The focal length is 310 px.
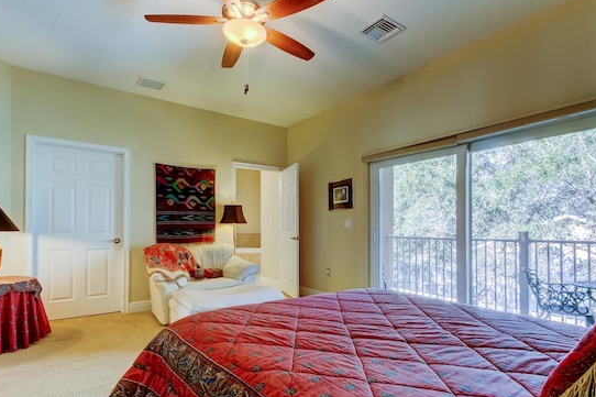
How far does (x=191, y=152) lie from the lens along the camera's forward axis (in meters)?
4.41

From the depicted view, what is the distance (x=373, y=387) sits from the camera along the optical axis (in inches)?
31.0

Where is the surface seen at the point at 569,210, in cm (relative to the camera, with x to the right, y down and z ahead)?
(217, 10, 248)

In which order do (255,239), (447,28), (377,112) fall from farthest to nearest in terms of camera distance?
(255,239) > (377,112) > (447,28)

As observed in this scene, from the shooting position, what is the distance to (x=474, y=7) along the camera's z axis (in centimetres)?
243

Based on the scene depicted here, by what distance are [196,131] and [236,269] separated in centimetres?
206

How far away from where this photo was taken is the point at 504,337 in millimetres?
1138

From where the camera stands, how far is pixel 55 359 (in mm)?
2503

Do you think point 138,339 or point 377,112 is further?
point 377,112

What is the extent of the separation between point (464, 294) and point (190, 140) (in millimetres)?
3800

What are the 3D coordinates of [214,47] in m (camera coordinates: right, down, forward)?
(-0.77, -1.39, 2.98)

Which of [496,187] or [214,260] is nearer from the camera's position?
[496,187]

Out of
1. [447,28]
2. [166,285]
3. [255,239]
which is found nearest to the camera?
[447,28]

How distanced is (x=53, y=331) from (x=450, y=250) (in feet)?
14.6

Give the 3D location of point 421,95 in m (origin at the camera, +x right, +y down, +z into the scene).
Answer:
(1.30, -1.08, 3.34)

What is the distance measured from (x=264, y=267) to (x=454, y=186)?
3686 mm

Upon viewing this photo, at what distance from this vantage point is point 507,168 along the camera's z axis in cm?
283

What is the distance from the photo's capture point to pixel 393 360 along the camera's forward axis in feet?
3.16

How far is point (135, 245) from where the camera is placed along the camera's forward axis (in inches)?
154

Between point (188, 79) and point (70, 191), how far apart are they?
189 centimetres

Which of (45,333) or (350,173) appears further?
(350,173)

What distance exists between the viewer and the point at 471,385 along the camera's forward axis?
2.62 ft

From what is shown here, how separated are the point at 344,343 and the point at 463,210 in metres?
2.39
